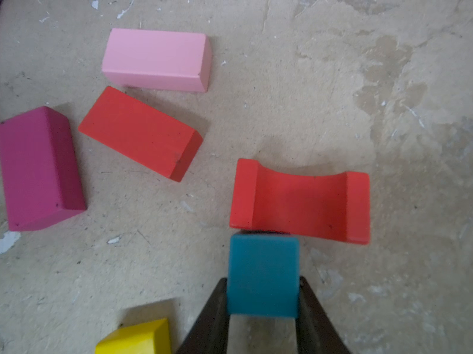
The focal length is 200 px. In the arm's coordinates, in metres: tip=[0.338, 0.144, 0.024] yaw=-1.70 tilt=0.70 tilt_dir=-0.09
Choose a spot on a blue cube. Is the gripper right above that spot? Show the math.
Blue cube: pixel (264, 274)
Where the gripper would land: (258, 290)
Offset right in the image ≈ 0.003 m
Offset up in the image ≈ 0.009 m
Image right, in the arm's axes = (cos(yaw), sin(yaw)) = (cos(-1.70), sin(-1.70)) = (-0.129, -0.992)
Image up, in the arm's axes = (-sin(yaw), cos(yaw)) = (0.992, -0.129)
Move = offset right × image right + offset up × image up = 0.003 × (-0.129, -0.992) + 0.009 × (0.992, -0.129) = (0.009, -0.004) m
New position = tip + move = (0.338, 0.144) + (0.009, -0.004) = (0.347, 0.140) m
Distance to move = √(0.009² + (-0.004)²) = 0.010 m
Lined up (within 0.02 m)? 0.010 < 0.02, so yes
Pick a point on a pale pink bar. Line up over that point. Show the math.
Pale pink bar: pixel (149, 59)
Where the gripper would land: (258, 290)
Offset right in the image ≈ -0.064 m
Offset up in the image ≈ 0.119 m
Image right, in the arm's axes = (cos(yaw), sin(yaw)) = (cos(-1.70), sin(-1.70)) = (-0.129, -0.992)
Image up, in the arm's axes = (-sin(yaw), cos(yaw)) = (0.992, -0.129)
Move = offset right × image right + offset up × image up = -0.064 × (-0.129, -0.992) + 0.119 × (0.992, -0.129) = (0.126, 0.048) m
New position = tip + move = (0.338, 0.144) + (0.126, 0.048) = (0.464, 0.192) m
Distance to move = √(0.126² + 0.048²) = 0.135 m
Lined up to begin with (within 0.02 m)? 0.135 ≥ 0.02, so no
